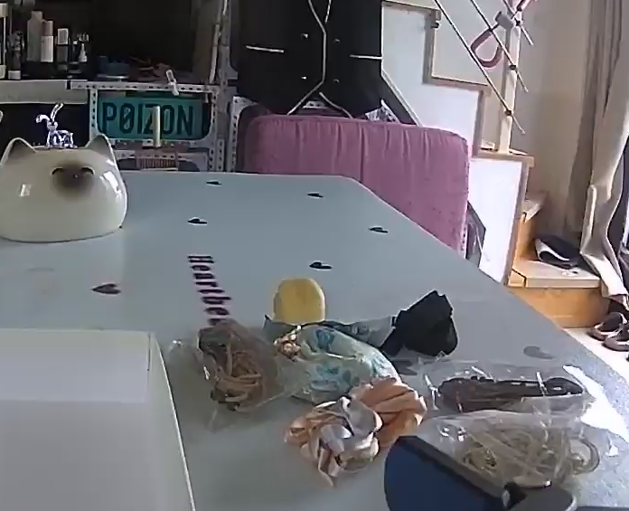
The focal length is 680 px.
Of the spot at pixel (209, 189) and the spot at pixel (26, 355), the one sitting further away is the spot at pixel (209, 189).
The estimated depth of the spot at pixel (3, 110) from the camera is 6.5 feet.
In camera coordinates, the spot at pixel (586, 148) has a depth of 9.8 feet.
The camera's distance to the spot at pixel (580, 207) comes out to 9.8 feet.
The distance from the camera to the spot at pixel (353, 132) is 6.8 feet.
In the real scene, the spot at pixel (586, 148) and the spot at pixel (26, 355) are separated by 10.0 feet, point to point.
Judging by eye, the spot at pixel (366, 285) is 2.4 feet from the camera.
